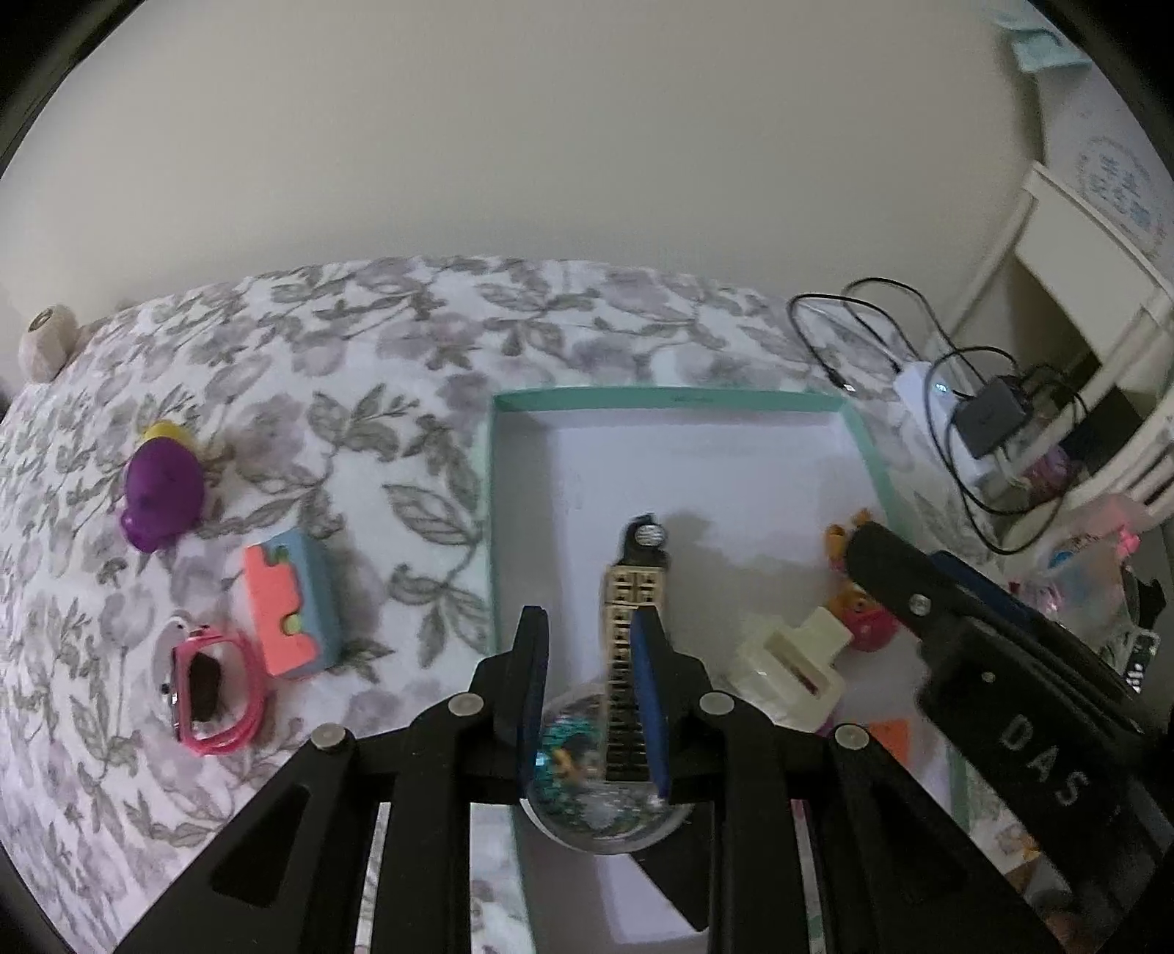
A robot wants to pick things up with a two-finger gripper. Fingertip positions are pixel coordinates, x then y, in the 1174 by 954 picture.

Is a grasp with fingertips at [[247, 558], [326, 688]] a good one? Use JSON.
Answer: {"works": true}

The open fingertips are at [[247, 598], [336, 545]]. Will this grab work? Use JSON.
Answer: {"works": true}

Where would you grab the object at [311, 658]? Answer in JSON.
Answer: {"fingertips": [[294, 698], [307, 527]]}

